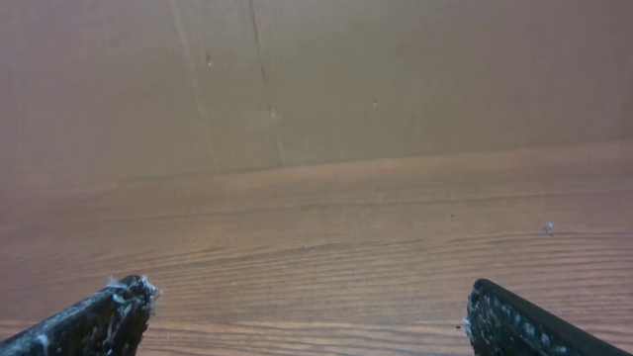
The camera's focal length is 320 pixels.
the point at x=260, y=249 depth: 0.423 m
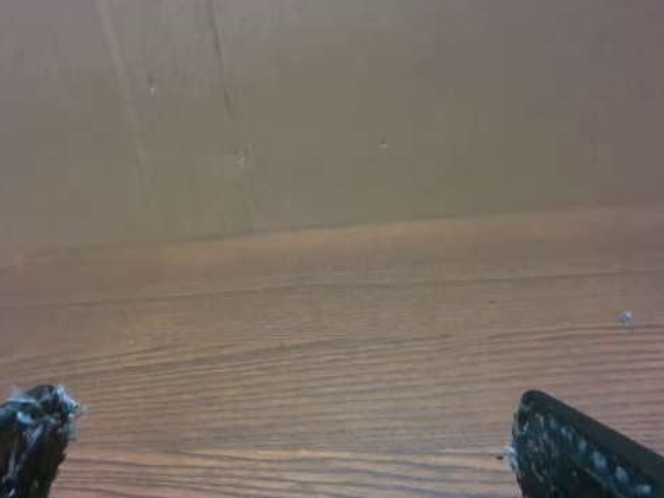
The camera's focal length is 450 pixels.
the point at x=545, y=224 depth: 0.574 m
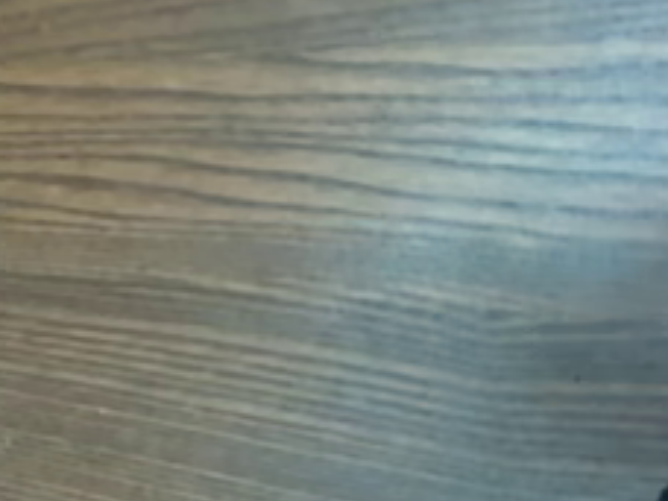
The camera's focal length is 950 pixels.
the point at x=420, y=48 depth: 0.275 m
